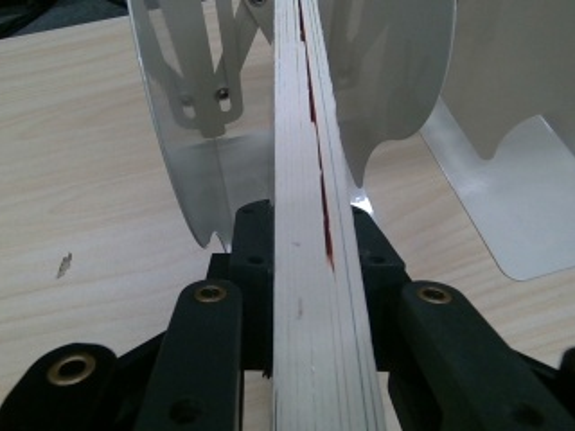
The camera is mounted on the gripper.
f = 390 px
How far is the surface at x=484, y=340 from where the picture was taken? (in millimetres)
64 mm
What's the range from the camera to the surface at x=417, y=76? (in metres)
0.14 m
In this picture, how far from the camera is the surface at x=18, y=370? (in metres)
0.19 m
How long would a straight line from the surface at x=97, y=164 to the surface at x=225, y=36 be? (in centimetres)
12 cm
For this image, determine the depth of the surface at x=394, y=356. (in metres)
0.08 m
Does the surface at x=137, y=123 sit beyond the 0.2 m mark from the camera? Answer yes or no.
yes
